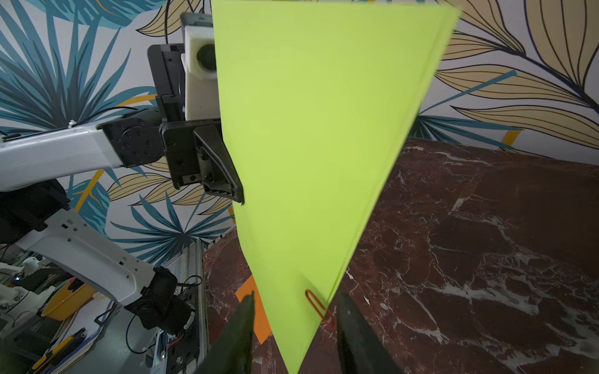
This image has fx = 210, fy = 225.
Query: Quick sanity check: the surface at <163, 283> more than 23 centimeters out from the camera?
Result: Yes
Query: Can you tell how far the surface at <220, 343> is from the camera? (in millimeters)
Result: Maybe 66 millimeters.
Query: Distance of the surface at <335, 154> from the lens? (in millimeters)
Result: Its depth is about 68 millimeters.
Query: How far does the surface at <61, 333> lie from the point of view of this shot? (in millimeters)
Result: About 723 millimeters from the camera.
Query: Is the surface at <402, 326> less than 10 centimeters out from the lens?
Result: No
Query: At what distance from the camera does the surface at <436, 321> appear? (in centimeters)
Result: About 29.4 centimeters.
